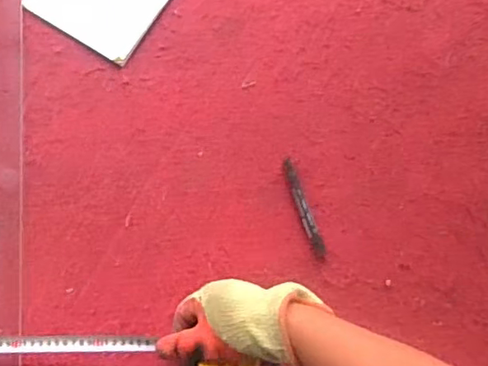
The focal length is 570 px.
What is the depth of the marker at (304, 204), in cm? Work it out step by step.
Opposite edges: (284, 160), (322, 261)
Actual size across the line of sight ≈ 14.0 cm
Size in pixels = √((322 − 284)² + (261 − 160)²) = 108 px
Depth = focal length × actual size ÷ size in pixels = 570 × 14.0 ÷ 108 = 73.9 cm
